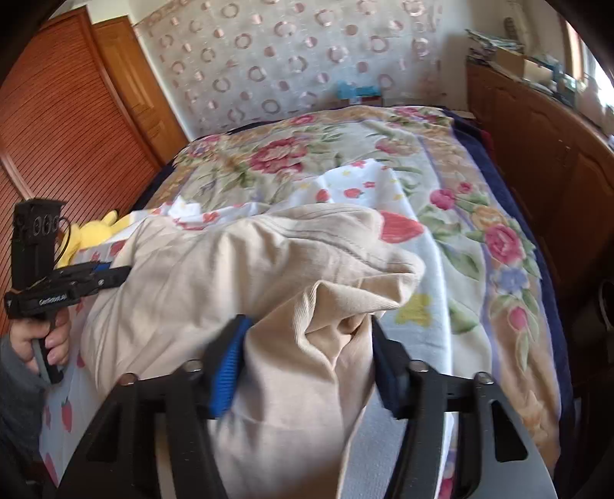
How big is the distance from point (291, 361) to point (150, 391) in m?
0.059

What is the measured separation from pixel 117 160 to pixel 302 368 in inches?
52.01

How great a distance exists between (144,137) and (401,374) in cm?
147.2

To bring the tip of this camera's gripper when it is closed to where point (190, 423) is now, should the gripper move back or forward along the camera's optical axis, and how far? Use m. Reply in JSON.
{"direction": "back", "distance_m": 0.081}

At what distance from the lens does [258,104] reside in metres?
1.566

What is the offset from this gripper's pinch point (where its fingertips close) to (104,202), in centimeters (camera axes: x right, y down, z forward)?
(-94.3, -33.0, 68.2)

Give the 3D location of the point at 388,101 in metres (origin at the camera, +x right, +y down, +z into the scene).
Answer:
(0.614, -1.181, 1.366)

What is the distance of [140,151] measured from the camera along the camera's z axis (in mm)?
973

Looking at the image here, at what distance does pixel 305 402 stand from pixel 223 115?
216.9 centimetres

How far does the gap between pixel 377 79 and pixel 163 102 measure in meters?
1.749

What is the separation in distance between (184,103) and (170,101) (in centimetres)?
13.9

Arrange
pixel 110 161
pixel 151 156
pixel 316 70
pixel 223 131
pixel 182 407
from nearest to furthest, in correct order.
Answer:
pixel 182 407, pixel 110 161, pixel 151 156, pixel 316 70, pixel 223 131

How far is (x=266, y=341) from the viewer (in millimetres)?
100

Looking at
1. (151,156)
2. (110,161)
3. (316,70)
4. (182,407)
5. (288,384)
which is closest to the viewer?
(182,407)

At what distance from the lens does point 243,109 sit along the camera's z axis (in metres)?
1.621

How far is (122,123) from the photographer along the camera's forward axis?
81.1 centimetres

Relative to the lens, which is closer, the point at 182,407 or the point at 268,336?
the point at 182,407

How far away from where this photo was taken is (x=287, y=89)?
1.442m

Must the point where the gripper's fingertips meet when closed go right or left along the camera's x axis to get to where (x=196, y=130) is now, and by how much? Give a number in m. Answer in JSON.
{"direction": "left", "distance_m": 0.998}

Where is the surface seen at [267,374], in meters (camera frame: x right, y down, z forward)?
(-0.015, 0.046, 0.093)

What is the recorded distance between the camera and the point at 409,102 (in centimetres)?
132.3

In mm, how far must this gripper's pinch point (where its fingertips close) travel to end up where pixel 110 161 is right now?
1284

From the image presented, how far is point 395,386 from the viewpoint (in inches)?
2.71

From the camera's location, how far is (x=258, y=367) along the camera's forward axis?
3.71 inches

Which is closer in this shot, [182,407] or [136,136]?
[182,407]

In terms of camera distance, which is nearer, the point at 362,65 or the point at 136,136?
the point at 136,136

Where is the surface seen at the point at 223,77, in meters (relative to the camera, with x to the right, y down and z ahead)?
(-0.623, -1.458, 1.369)
